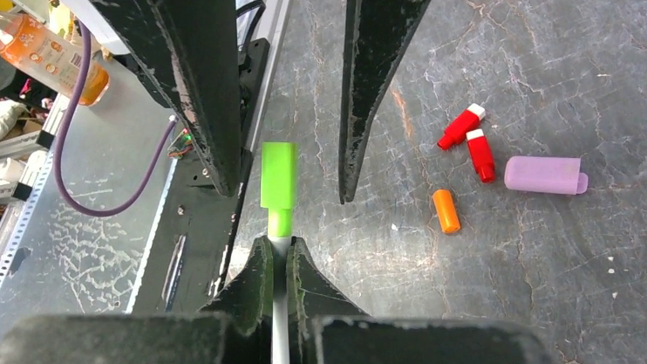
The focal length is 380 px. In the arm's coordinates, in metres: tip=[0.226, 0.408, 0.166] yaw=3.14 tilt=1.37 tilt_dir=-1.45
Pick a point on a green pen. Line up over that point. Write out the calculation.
Green pen: at (279, 154)
Spot straight below the gripper: (391, 307)
Error right in the image: about 0.016 m, after correcting for the viewing angle (in raw pixels, the point is left of the landing spot)
Error up in the image: about 0.021 m
Image right, in the arm's axes = (cos(yaw), sin(yaw)) = (cos(3.14), sin(3.14)) = (-1.000, 0.002)
Image up, in the arm's axes = (-sin(yaw), cos(yaw)) = (-0.002, -1.000)
Move = error right * image right + error up * image up = 0.016 * (-1.000, 0.002) + 0.021 * (-0.002, -1.000) = (-0.016, -0.021) m
Goal = tip + move = (0.226, 0.408) + (-0.016, -0.021) = (0.210, 0.387) m
Distance to move = sqrt((-0.016)^2 + (-0.021)^2) = 0.026 m
Lined up before moving (within 0.02 m)? 0.026 >= 0.02, so no
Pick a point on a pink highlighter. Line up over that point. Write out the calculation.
Pink highlighter: at (543, 175)
Spot straight below the gripper: (391, 307)
Error right in the image: about 0.112 m
Error up in the image: about 0.069 m
Image right, in the arm's axes = (cos(yaw), sin(yaw)) = (cos(3.14), sin(3.14)) = (-1.000, 0.002)
Image up, in the arm's axes = (-sin(yaw), cos(yaw)) = (-0.002, -1.000)
Move = error right * image right + error up * image up = 0.112 * (-1.000, 0.002) + 0.069 * (-0.002, -1.000) = (-0.112, -0.069) m
Goal = tip + move = (0.226, 0.408) + (-0.112, -0.069) = (0.114, 0.339) m
Distance to move = sqrt((-0.112)^2 + (-0.069)^2) = 0.132 m
Lined up before moving (within 0.02 m)? 0.132 >= 0.02, so no
